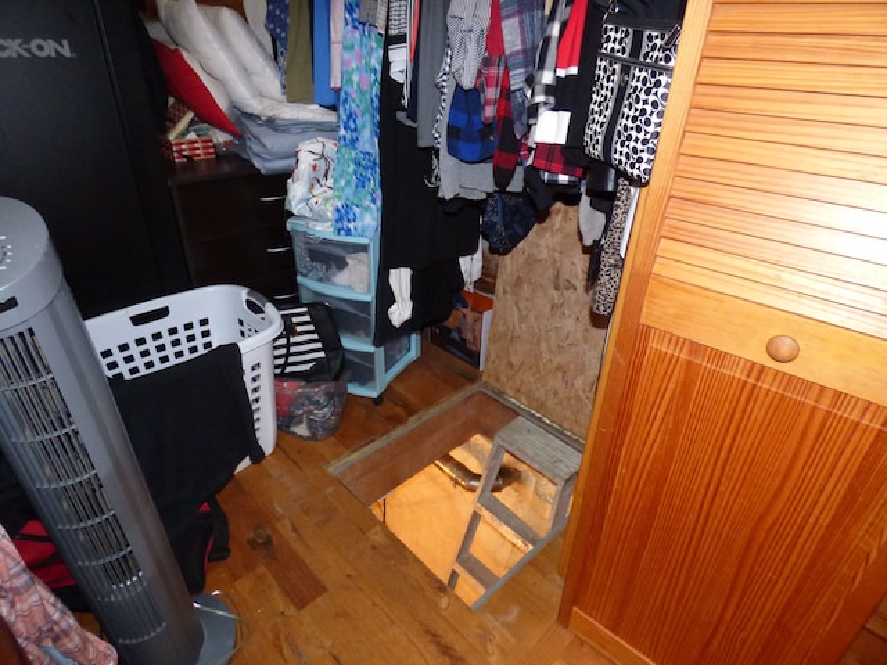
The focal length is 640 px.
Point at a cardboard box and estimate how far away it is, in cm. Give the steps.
Location: (467, 329)
Endpoints: (458, 356), (478, 293)
Size in the image = sqrt((478 - 458)^2 + (356 - 293)^2) = 66 px
Physical size: about 22.8 cm
Depth = focal length * physical size / size in the image = 640 * 22.8 / 66 = 221.1 cm
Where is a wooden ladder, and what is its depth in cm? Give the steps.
Location: (503, 516)
Endpoints: (471, 608), (549, 432)
Size in the image = sqrt((549 - 471)^2 + (608 - 432)^2) = 193 px
Physical size: about 57.9 cm
Depth = focal length * physical size / size in the image = 640 * 57.9 / 193 = 192.0 cm
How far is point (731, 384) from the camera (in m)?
1.02
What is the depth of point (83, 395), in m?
0.96
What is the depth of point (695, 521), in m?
1.13
